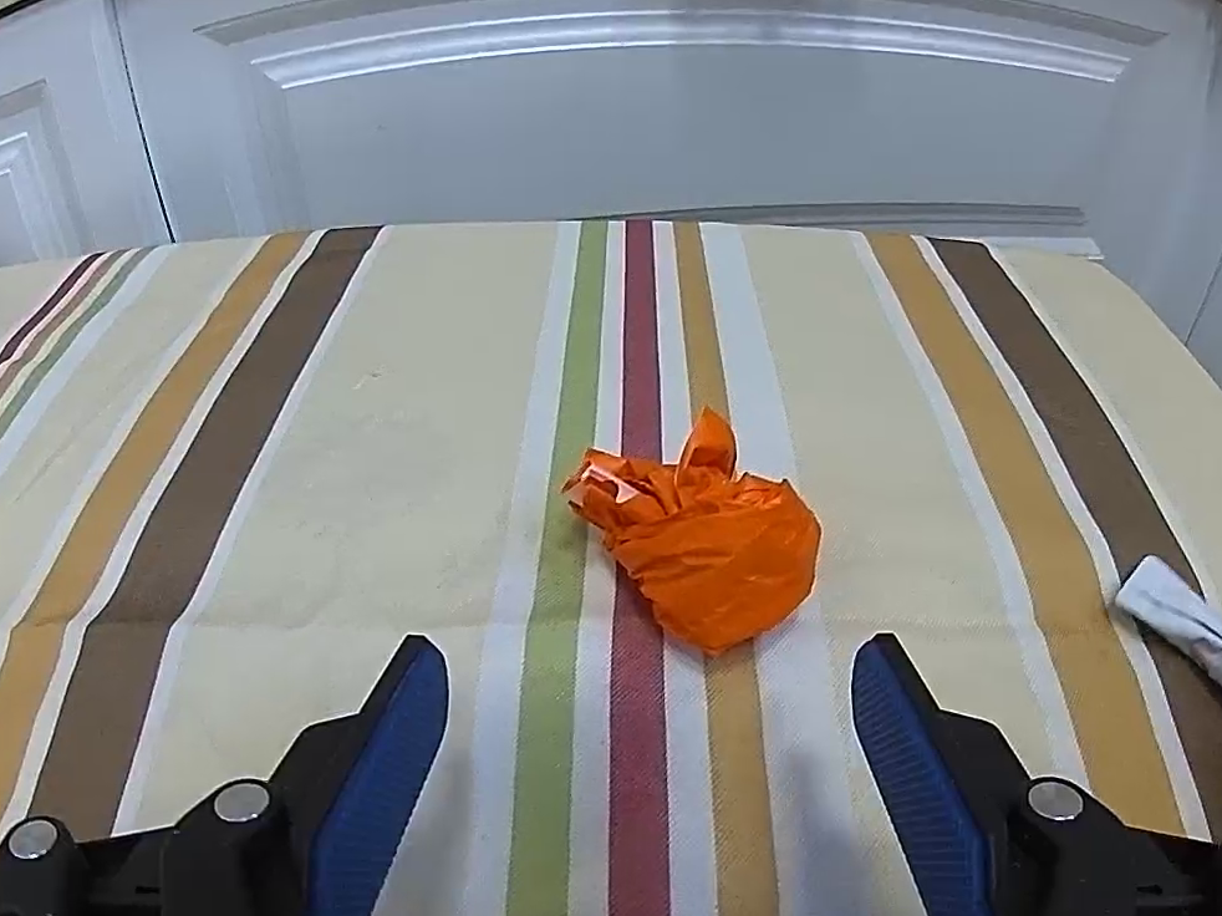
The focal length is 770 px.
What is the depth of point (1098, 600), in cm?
18.2
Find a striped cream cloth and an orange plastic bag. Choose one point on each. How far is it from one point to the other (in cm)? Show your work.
Striped cream cloth: pixel (87, 527), depth ≈ 19.7 cm
Orange plastic bag: pixel (716, 549), depth ≈ 15.8 cm
Offset in the image plane ≈ 19.4 cm
Depth offset = 19.7 - 15.8 = 3.9 cm
Straight-line distance = √(offset in the image plane² + depth offset²) = √(19.4² + 3.9²) = 19.8 cm
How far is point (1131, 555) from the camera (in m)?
0.193
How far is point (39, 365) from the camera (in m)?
0.262
